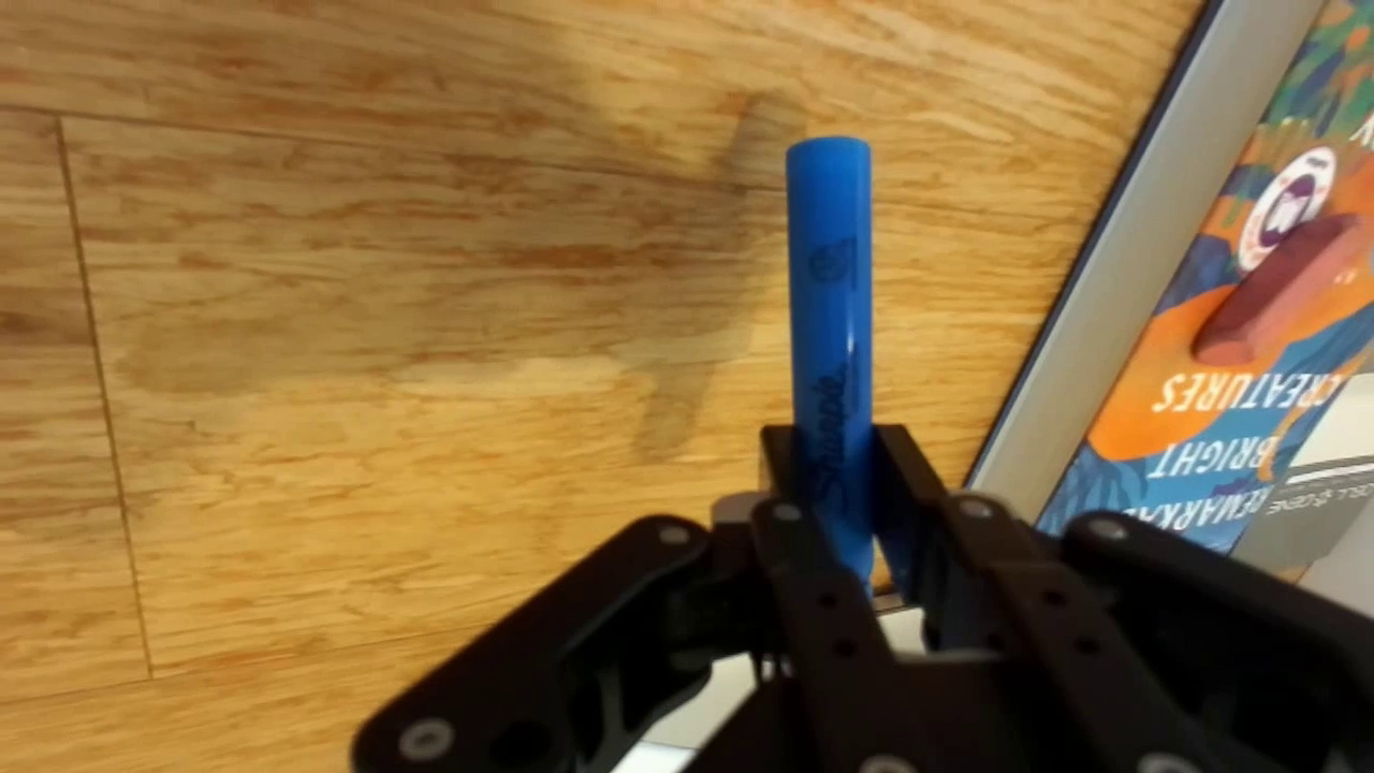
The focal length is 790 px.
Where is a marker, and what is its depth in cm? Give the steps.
Pixel: (830, 291)
Edges: (792, 367), (872, 366)
Apparent size = √((872 - 792)² + (367 - 366)²) = 80 px
Actual size ≈ 1.6 cm
Distance from the camera = focal length × actual size / apparent size = 790 × 1.6 / 80 = 15.8 cm
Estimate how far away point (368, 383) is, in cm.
17.6
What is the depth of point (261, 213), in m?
0.15
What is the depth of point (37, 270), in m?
0.14
